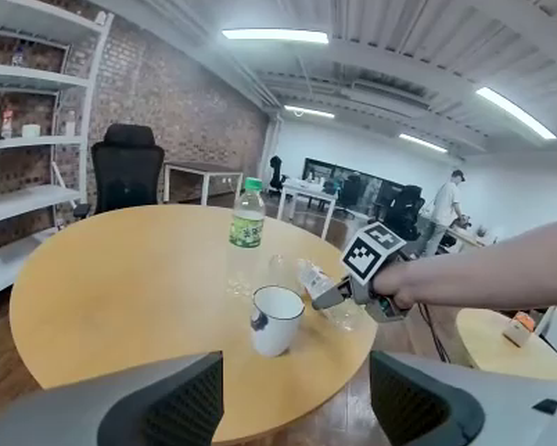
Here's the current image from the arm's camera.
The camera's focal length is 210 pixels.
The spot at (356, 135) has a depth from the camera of 5.31 metres.
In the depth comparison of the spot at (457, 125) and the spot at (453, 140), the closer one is the spot at (457, 125).
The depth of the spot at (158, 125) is 2.66 metres.
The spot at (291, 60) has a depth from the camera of 3.39 metres.
